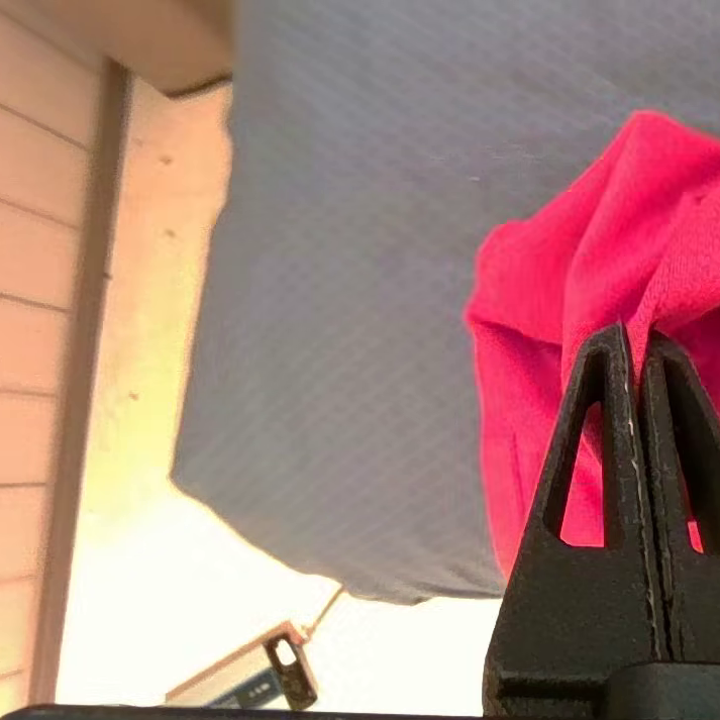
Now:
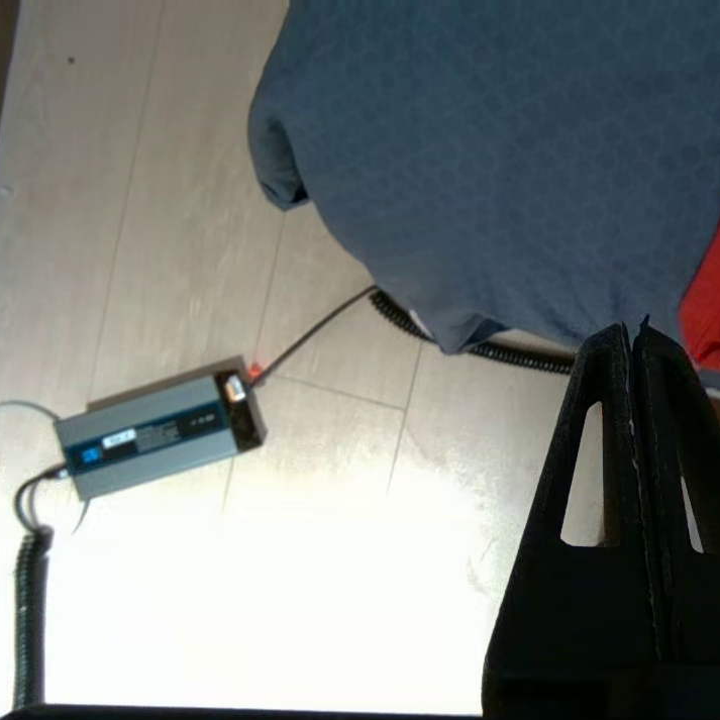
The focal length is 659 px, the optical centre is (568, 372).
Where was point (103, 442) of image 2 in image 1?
out of view
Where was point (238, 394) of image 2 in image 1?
[289, 657]
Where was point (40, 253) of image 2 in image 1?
[118, 563]
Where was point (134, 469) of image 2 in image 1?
out of view
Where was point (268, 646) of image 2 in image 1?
out of view
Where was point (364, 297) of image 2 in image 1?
hidden
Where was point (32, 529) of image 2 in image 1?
out of view
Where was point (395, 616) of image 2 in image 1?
out of view
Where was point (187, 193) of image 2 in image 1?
hidden
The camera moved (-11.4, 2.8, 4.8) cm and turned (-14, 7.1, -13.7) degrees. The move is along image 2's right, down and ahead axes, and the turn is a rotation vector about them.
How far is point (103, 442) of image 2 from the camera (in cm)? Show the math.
Match in image 1: out of view, so can't triangulate
Depth: about 77.3 cm
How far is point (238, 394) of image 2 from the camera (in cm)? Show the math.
Match in image 1: (289, 657)
Lens distortion: small
With the camera's turn undone = (289, 657) rotated by (14, -7.1, 13.7) degrees = (166, 412)
Parallax in x = 166 - 238 = -72 px
Pixels from centre = 166 - 568 = -402 px
Depth = (focal length * move right - pixels from centre * move ahead) / parallax = (659 * (-11.4) - (-402) * 4.8) / (-72) = (-7512.6 - (-1929.6)) / (-72) = -5583 / (-72) = 77.5 cm
